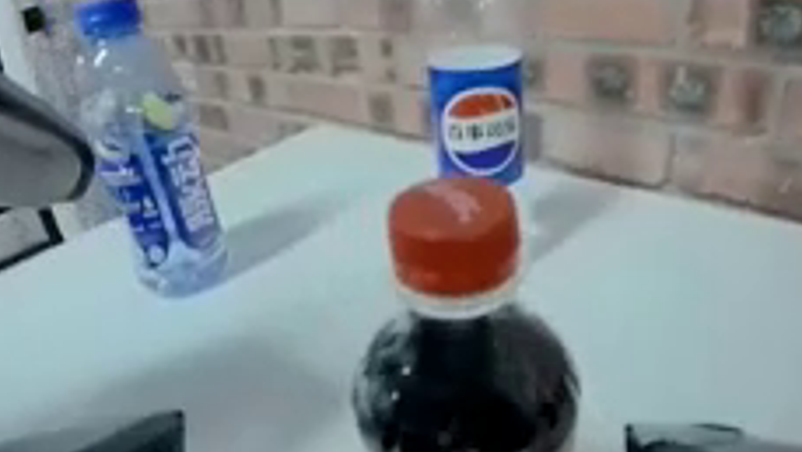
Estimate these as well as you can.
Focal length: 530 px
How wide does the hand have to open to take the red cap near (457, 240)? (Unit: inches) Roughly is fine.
~1 in
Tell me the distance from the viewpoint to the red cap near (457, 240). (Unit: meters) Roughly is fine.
~0.11 m
